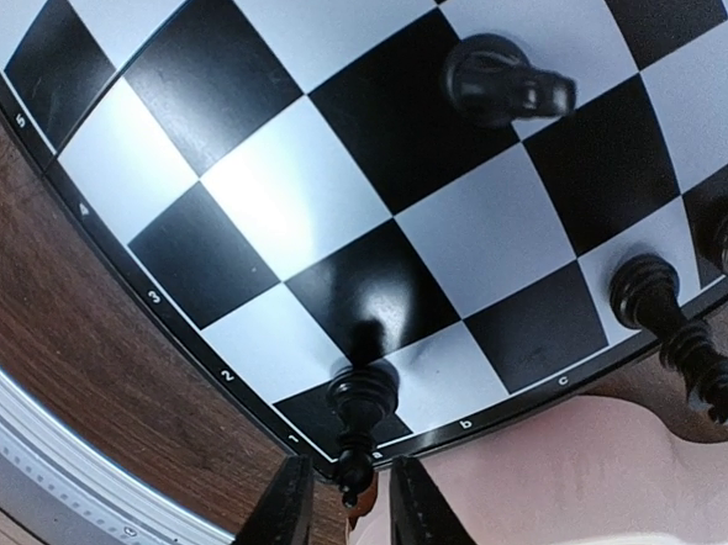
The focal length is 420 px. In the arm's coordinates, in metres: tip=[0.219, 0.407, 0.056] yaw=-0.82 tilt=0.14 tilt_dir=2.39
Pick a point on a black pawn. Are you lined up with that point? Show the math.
Black pawn: pixel (364, 392)
Going straight down, the gripper lands at: (350, 477)
Offset right in the picture ≈ 0.002 m
Offset up in the picture ≈ 0.012 m
Picture right, in the arm's axes = (cos(yaw), sin(yaw)) = (cos(-0.82), sin(-0.82)) = (0.682, -0.731)
Picture up, in the arm's axes = (-sin(yaw), cos(yaw)) = (0.731, 0.682)
Move = offset right × picture right + offset up × picture up = 0.002 × (0.682, -0.731) + 0.012 × (0.731, 0.682) = (0.010, 0.007) m
Target = tip + move = (0.219, 0.407) + (0.010, 0.007) = (0.229, 0.414) m
Distance to move = √(0.010² + 0.007²) = 0.012 m
Lined up (within 0.02 m)? 0.012 < 0.02, so yes
